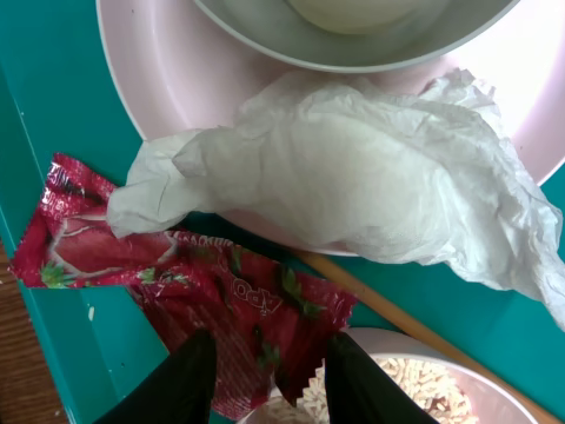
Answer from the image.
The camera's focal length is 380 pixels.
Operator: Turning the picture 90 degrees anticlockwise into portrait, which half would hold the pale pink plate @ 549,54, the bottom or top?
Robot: Top.
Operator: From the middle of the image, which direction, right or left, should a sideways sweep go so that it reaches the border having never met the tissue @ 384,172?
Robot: Left.
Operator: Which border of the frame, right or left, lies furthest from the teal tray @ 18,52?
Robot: Right.
